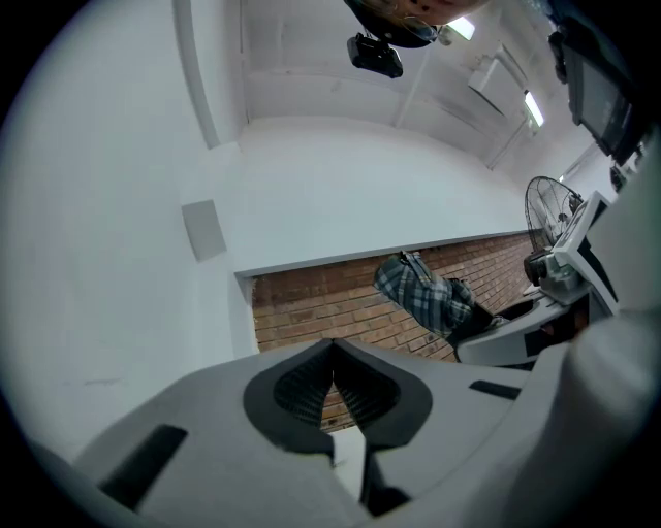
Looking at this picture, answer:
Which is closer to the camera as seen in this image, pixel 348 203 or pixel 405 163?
pixel 348 203

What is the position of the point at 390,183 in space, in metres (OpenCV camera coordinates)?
(0.419, -0.559, 0.976)

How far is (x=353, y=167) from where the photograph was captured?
0.984m

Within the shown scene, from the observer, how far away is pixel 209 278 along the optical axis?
1.743 feet

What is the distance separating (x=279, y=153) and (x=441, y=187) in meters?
1.341

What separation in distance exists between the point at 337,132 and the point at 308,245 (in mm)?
1271

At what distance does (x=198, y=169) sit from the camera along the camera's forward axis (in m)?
0.547

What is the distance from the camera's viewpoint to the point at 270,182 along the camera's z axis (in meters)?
0.825

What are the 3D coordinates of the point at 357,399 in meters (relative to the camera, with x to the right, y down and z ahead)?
(0.017, 0.084, 0.076)

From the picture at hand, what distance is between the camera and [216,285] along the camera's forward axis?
0.528 metres

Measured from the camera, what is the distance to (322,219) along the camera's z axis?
2.524 feet

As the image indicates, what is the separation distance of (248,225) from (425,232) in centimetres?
98.1

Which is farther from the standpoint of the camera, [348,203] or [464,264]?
[464,264]

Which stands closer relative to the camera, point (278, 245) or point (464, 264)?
point (278, 245)

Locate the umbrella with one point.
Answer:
[429,294]

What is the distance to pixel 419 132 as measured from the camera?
1671 mm

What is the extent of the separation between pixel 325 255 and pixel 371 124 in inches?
72.81

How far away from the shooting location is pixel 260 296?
74.0 centimetres
